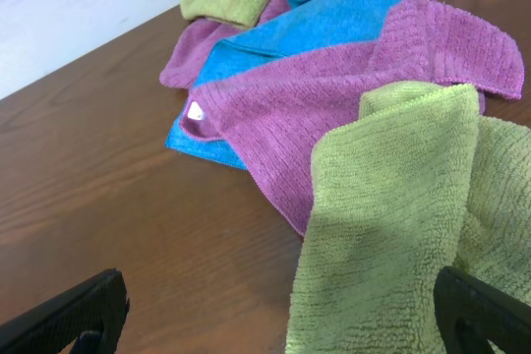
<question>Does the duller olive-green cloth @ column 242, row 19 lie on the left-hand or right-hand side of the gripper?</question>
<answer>left</answer>
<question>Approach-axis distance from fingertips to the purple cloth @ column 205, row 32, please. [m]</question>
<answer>about 0.376 meters</answer>
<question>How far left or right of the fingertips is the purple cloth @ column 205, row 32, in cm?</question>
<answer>left: 9.3 centimeters</answer>
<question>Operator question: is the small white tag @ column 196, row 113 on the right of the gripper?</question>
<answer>no</answer>
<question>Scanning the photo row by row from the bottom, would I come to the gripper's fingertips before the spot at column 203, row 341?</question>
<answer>no</answer>
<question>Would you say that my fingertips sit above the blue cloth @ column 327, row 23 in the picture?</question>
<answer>no</answer>
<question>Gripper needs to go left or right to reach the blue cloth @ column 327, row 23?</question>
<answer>right</answer>
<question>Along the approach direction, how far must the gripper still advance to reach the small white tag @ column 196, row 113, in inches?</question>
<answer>about 9.4 inches</answer>
